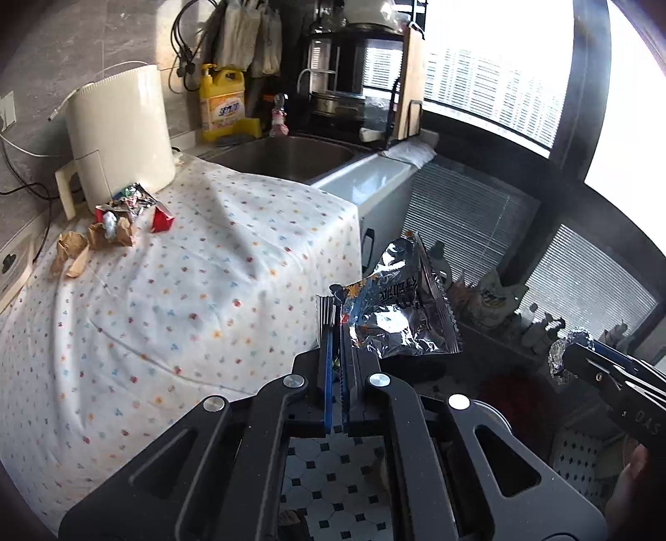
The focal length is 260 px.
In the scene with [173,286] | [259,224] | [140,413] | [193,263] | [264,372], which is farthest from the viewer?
[259,224]

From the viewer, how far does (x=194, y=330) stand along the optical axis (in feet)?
0.683

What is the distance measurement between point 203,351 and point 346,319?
6.18 inches

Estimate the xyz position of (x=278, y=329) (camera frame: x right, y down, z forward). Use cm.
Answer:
(-6.4, 7.4, 29.3)

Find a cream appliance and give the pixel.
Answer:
(121,129)

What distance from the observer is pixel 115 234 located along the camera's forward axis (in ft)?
0.881

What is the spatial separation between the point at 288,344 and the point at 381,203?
0.350m

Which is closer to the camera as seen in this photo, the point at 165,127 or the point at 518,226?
the point at 165,127

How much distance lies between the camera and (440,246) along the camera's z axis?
0.852 meters

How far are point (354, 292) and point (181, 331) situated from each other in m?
0.174

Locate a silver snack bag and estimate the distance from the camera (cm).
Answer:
(402,310), 14.3 cm

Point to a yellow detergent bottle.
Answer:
[221, 106]

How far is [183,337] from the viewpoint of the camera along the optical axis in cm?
20.0

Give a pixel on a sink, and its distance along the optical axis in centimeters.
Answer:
(287, 154), 69.0 centimeters

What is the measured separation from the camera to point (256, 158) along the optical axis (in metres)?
0.677

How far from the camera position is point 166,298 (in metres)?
0.230

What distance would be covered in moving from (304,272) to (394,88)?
500 millimetres

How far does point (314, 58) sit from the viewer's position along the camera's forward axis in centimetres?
62.7

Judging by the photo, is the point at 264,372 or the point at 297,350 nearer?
the point at 264,372

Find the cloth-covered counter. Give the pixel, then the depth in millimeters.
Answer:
[187,300], 232 millimeters

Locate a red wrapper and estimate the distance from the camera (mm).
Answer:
[161, 219], 313 mm

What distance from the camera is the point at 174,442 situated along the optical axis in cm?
4.5

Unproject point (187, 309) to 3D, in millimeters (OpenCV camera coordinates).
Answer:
(-144, 43, 223)
